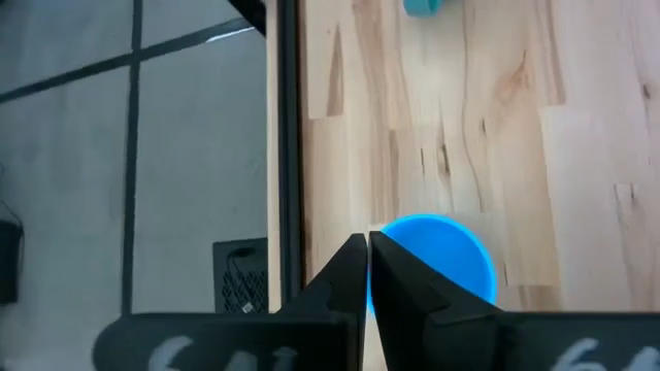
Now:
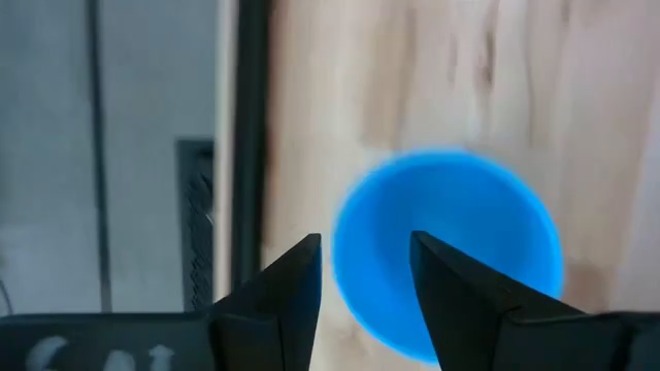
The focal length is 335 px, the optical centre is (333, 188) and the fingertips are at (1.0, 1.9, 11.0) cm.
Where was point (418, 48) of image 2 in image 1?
[400, 159]
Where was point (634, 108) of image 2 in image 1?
[539, 184]
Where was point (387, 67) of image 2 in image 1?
[381, 172]
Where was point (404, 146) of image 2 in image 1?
[399, 218]
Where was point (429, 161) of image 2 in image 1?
[415, 222]
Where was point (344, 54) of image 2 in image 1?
[353, 166]
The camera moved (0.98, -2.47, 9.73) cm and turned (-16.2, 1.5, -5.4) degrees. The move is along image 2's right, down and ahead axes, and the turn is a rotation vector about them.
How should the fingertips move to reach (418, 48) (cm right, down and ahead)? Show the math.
Match in image 1: (400, 159)
Lens distortion: small
With the camera's turn undone = (400, 159) rotated by (16.2, -1.5, 5.4) degrees = (402, 66)
Parallax in y = 66 - 48 = 18 px
Pixels from centre = 66 - 188 = -122 px
Depth = (focal length × move down - pixels from centre × move ahead) / parallax = (335 × (-2.47) - (-122) × 9.73) / 18 = (-827.45 - (-1187.06)) / 18 = 359.61 / 18 = 20.0 cm
Right of the camera = (x - centre x) × depth / focal length = (418 - 333) × 20.0 / 335 = 5.1 cm
Down from the camera = (y - centre y) × depth / focal length = (48 - 188) × 20.0 / 335 = -8.4 cm
From the fingertips = (right, down, depth) - fingertips = (5.1, -8.4, 20.0) - (1.0, 1.9, 11.0) = (4.1, -10.3, 9.0) cm
Between the fingers? no
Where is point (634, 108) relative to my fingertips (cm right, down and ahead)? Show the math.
Match in image 1: (539, 184)
Lens distortion: small
With the camera's turn undone = (539, 184) rotated by (16.2, -1.5, 5.4) degrees = (538, 107)
Parallax in x = 538 - 634 = -96 px
Pixels from centre = 538 - 333 = 205 px
Depth = (focal length × move right - pixels from centre × move ahead) / parallax = (335 × 0.98 - 205 × 9.73) / (-96) = (328.3 - 1994.65) / (-96) = -1666.35 / (-96) = 17.4 cm
Right of the camera ≈ 15.9 cm
Down from the camera ≈ -4.2 cm
From the fingertips = (right, down, depth) - fingertips = (15.9, -4.2, 17.4) - (1.0, 1.9, 11.0) = (14.9, -6.1, 6.4) cm
Between the fingers? no
